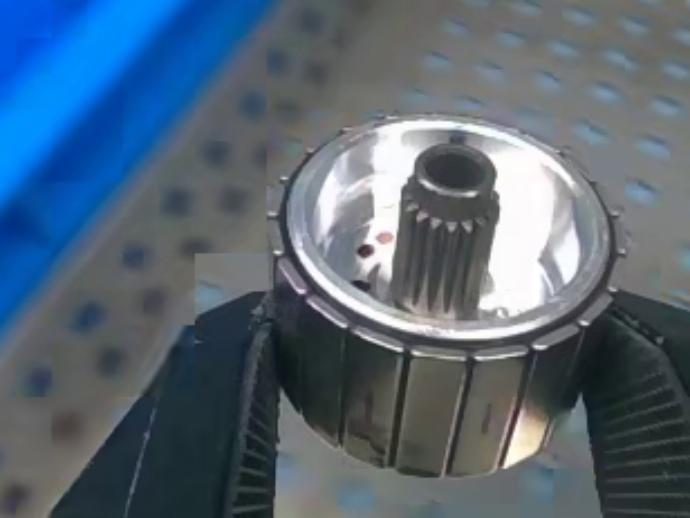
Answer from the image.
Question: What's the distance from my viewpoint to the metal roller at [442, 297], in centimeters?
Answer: The camera is 8.6 cm from the metal roller at [442, 297].

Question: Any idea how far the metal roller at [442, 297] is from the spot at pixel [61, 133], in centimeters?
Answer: Close to 9.9 cm.

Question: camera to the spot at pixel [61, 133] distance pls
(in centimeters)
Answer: 16.0 cm.

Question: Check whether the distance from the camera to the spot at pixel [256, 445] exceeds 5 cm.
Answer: Yes

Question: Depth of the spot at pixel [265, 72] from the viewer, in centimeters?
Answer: It's roughly 20.5 cm from the lens.

